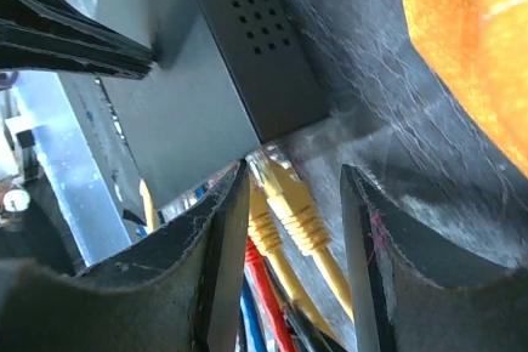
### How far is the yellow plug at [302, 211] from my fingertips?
1.1 cm

